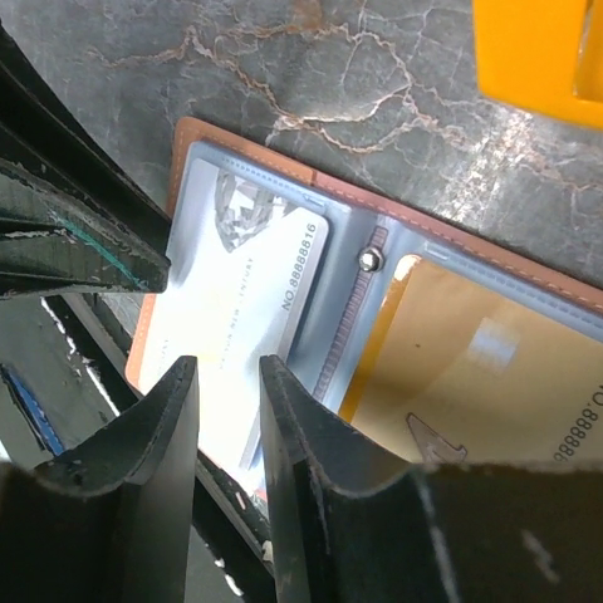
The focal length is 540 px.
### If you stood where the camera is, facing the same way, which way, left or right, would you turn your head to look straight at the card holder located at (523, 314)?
right

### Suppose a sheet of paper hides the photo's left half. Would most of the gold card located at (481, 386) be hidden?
no

